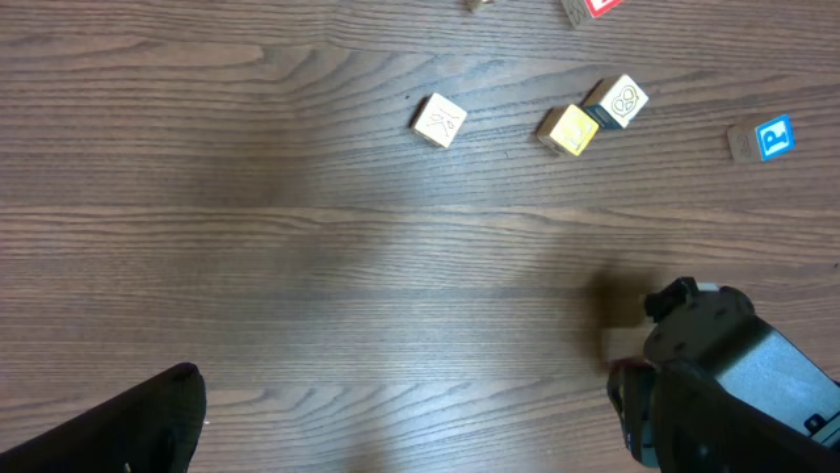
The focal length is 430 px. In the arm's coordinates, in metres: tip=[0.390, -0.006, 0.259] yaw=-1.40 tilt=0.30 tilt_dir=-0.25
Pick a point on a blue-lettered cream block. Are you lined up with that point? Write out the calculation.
Blue-lettered cream block: at (763, 138)
Going straight down, the gripper lands at: (379, 219)
Error right in the image ≈ 0.315 m
Error up in the image ≈ 0.072 m
Image right, in the arm's axes = (cos(yaw), sin(yaw)) = (cos(-1.40), sin(-1.40)) = (0.170, -0.985)
Image up, in the arm's axes = (-sin(yaw), cos(yaw)) = (0.985, 0.170)
Move = error right · image right + error up · image up = 0.315 · (0.170, -0.985) + 0.072 · (0.985, 0.170) = (0.124, -0.298) m
New position = tip + move = (0.390, -0.006) + (0.124, -0.298) = (0.514, -0.304) m
Distance to move = √(0.124² + (-0.298)²) = 0.323 m
Lined up (within 0.02 m)? 0.323 ≥ 0.02, so no
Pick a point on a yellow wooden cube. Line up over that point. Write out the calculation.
Yellow wooden cube: at (567, 130)
Going straight down, the gripper lands at: (379, 219)
Error right in the image ≈ 0.143 m
Error up in the image ≈ 0.073 m
Image right, in the arm's axes = (cos(yaw), sin(yaw)) = (cos(-1.40), sin(-1.40)) = (0.170, -0.985)
Image up, in the arm's axes = (-sin(yaw), cos(yaw)) = (0.985, 0.170)
Move = error right · image right + error up · image up = 0.143 · (0.170, -0.985) + 0.073 · (0.985, 0.170) = (0.096, -0.128) m
New position = tip + move = (0.390, -0.006) + (0.096, -0.128) = (0.486, -0.134) m
Distance to move = √(0.096² + (-0.128)²) = 0.160 m
Lined up to begin with (within 0.02 m)? 0.160 ≥ 0.02, so no
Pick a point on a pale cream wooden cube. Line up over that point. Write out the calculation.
Pale cream wooden cube: at (441, 117)
Going straight down, the gripper lands at: (379, 219)
Error right in the image ≈ 0.045 m
Error up in the image ≈ 0.080 m
Image right, in the arm's axes = (cos(yaw), sin(yaw)) = (cos(-1.40), sin(-1.40)) = (0.170, -0.985)
Image up, in the arm's axes = (-sin(yaw), cos(yaw)) = (0.985, 0.170)
Move = error right · image right + error up · image up = 0.045 · (0.170, -0.985) + 0.080 · (0.985, 0.170) = (0.086, -0.031) m
New position = tip + move = (0.390, -0.006) + (0.086, -0.031) = (0.476, -0.037) m
Distance to move = √(0.086² + (-0.031)²) = 0.091 m
Lined up to begin with (within 0.02 m)? 0.091 ≥ 0.02, so no
